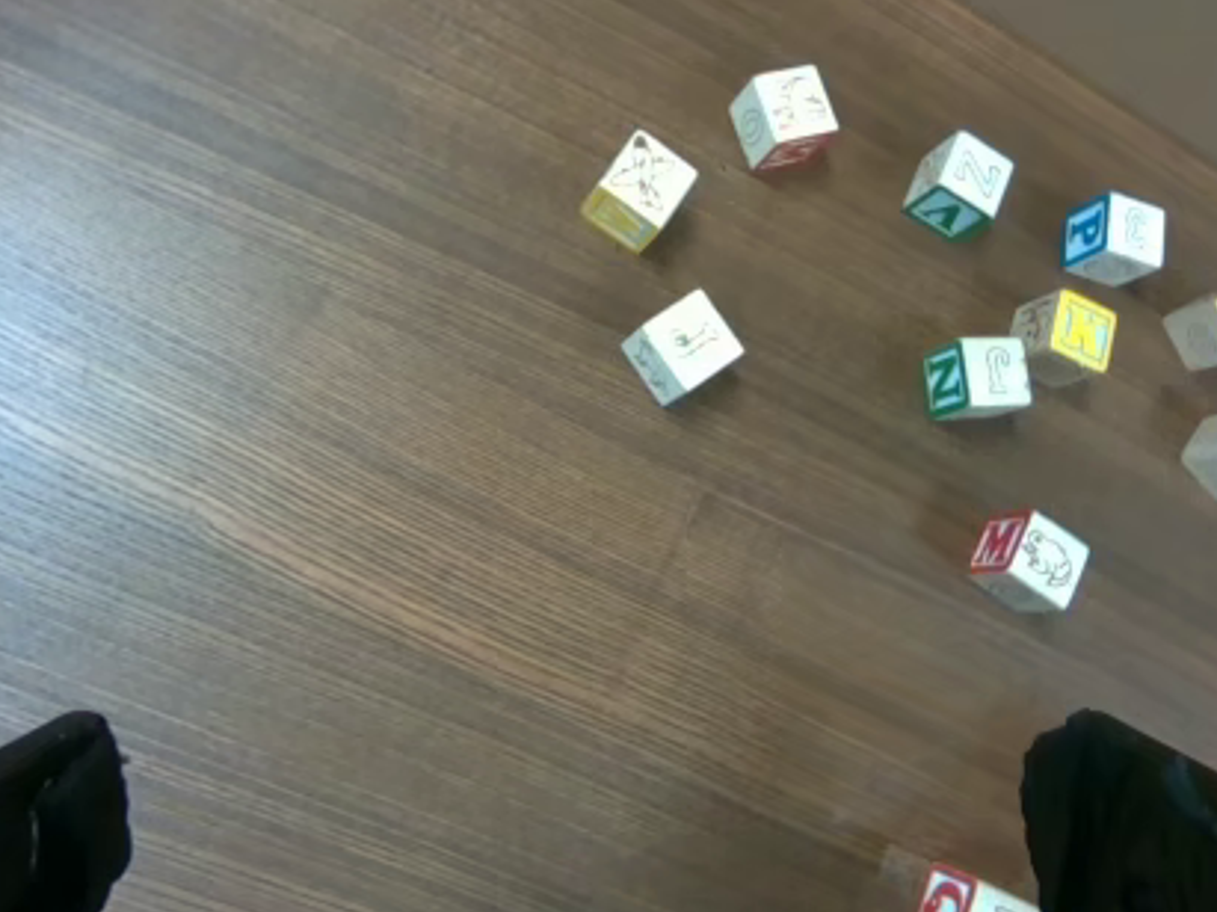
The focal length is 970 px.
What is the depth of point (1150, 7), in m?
0.433
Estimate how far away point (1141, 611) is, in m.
0.424
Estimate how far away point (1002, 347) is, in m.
0.395
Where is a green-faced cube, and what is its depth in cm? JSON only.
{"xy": [969, 371], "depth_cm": 39.0}
